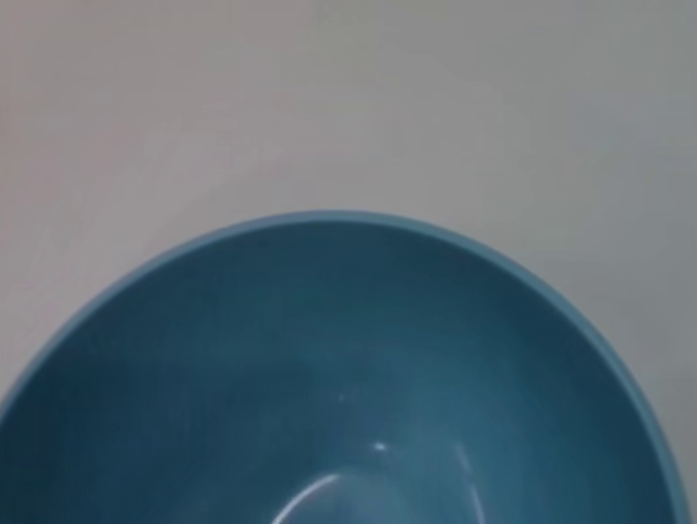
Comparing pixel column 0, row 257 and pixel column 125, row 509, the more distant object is pixel column 0, row 257.
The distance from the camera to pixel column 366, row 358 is 22.5 centimetres.
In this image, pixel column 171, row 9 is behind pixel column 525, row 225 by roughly 6.7 centimetres.
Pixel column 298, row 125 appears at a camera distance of 30.4 centimetres.
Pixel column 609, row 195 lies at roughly 27.0 centimetres from the camera.
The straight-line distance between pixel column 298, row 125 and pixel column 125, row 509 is 14.5 centimetres.
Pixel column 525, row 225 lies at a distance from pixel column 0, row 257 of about 17.8 centimetres.
